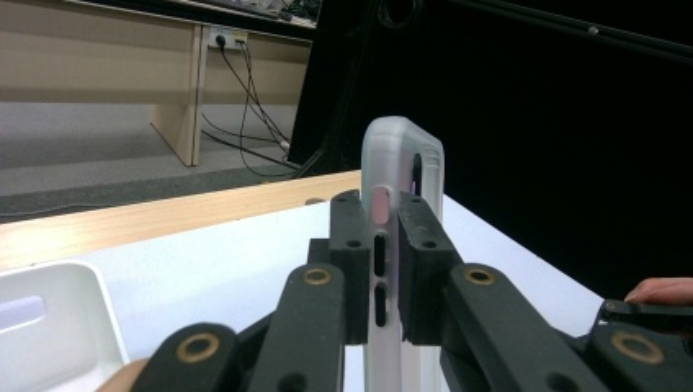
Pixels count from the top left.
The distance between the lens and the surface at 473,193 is one hundred twenty centimetres.
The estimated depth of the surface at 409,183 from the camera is twelve centimetres.
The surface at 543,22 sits ninety-seven centimetres from the camera.
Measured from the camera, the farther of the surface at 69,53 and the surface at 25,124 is the surface at 25,124.
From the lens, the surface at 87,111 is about one hundred ninety-seven centimetres away.
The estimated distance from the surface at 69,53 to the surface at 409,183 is one hundred fifty-eight centimetres.
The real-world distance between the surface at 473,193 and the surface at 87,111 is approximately two hundred nine centimetres.
